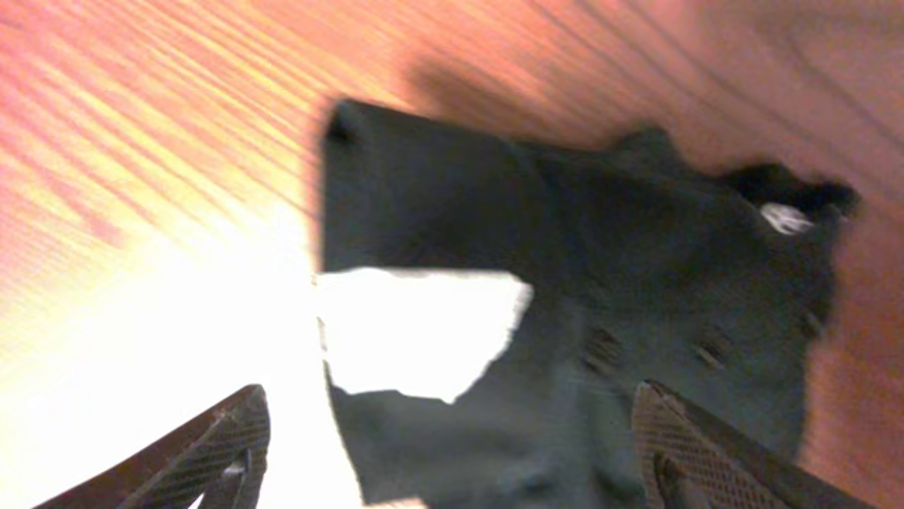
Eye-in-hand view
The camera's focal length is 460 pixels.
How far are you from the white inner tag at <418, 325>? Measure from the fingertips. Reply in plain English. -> Straight-line range from the fingertips to the white inner tag at <418, 325>: 8.8 centimetres.
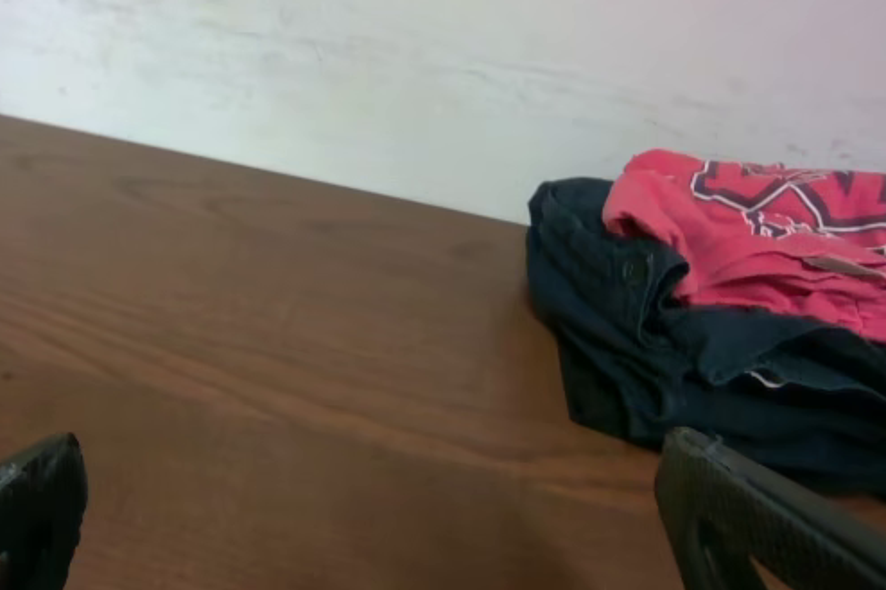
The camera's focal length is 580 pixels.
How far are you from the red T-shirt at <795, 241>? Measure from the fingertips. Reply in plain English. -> Straight-line range from the fingertips to the red T-shirt: 34.8 centimetres.
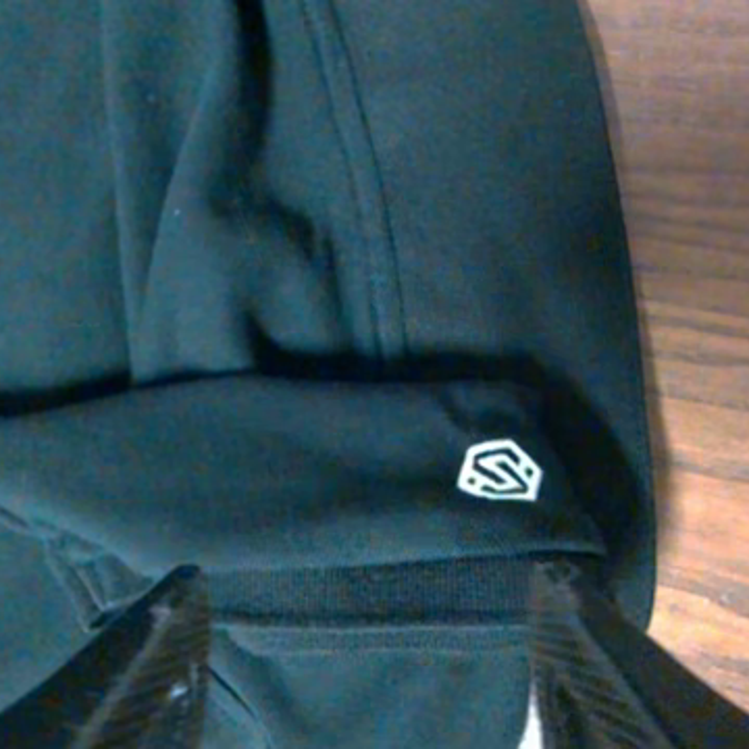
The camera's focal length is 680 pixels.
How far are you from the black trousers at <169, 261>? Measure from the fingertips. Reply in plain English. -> Straight-line range from the fingertips to the black trousers: 12.5 centimetres.
